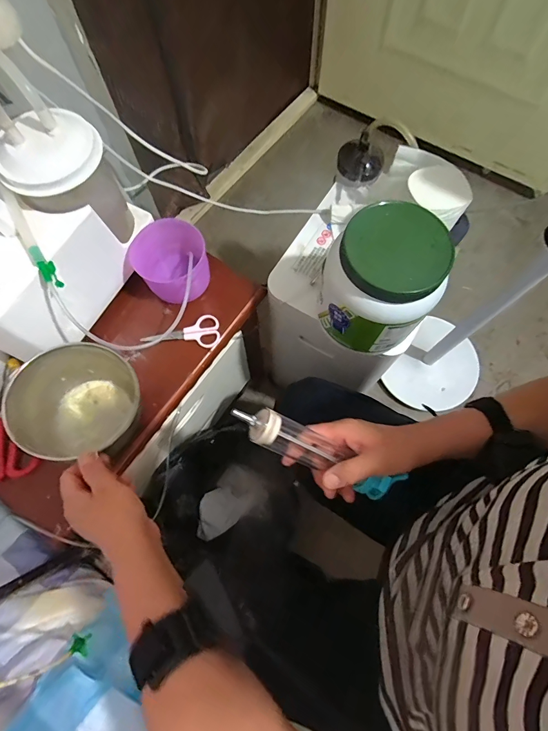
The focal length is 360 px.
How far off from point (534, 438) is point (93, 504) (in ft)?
1.440

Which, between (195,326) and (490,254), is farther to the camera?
(490,254)

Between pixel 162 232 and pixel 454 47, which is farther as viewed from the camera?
pixel 454 47

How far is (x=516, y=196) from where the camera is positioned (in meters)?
0.938

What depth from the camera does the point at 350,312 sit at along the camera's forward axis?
0.426 meters

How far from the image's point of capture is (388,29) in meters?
0.788

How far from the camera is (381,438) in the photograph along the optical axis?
0.376m

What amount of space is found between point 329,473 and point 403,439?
0.086 metres

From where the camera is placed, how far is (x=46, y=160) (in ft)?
1.333

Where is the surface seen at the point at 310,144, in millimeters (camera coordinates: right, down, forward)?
(110, -668, 1085)

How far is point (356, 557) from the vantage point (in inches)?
22.65

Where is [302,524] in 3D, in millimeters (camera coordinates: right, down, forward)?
(52, 286, 647)

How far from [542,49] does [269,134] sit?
0.676m

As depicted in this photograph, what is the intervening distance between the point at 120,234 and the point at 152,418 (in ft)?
0.869

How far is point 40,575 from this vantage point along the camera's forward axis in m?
0.471

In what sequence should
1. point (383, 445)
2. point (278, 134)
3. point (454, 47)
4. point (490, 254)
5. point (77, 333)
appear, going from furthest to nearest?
point (278, 134) > point (490, 254) > point (454, 47) > point (77, 333) > point (383, 445)

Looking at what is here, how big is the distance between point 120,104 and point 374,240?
83.9 cm

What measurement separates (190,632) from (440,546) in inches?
10.05

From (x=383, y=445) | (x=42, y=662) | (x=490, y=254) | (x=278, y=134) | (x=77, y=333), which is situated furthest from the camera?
(x=278, y=134)

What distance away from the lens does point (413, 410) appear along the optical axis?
37.93 inches

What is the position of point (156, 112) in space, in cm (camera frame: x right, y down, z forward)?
(-29.3, -63.4, 90.2)

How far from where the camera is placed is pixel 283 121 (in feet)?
3.502

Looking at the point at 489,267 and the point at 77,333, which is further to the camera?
the point at 489,267
